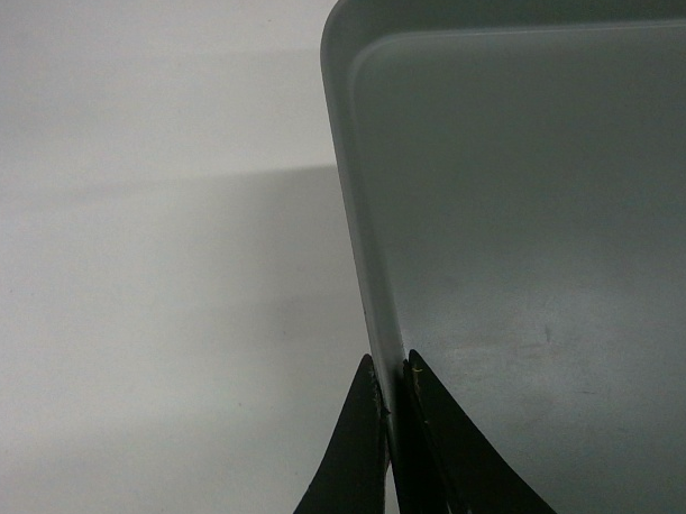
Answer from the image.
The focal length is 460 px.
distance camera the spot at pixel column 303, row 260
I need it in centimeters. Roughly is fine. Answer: I'd estimate 19 cm.
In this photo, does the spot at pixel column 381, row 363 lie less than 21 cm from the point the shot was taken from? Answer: Yes
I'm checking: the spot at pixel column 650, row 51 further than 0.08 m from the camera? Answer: Yes
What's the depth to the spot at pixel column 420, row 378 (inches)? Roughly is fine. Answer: It's roughly 3 in from the lens.
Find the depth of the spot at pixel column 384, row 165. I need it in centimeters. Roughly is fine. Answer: Estimated at 13 cm.
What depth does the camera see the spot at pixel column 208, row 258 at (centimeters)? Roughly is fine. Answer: Somewhere near 19 cm.
